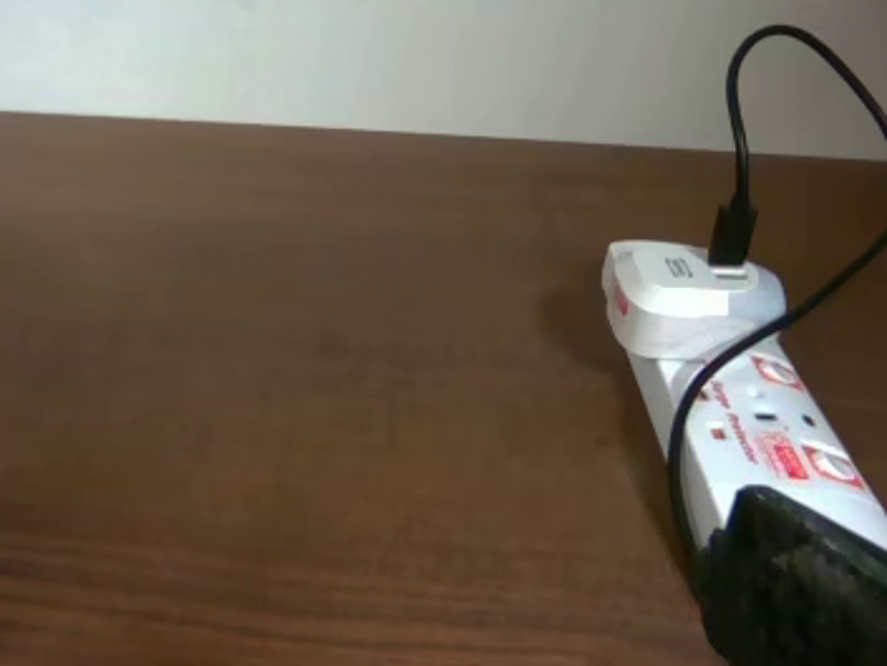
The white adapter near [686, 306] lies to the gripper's right.
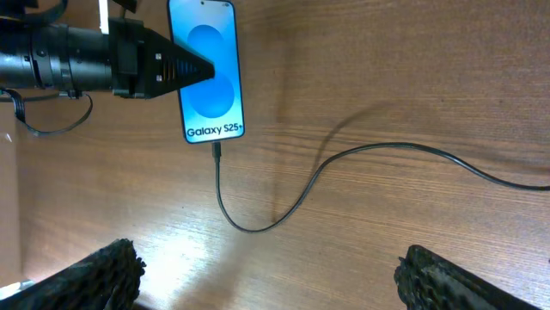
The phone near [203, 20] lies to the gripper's left.
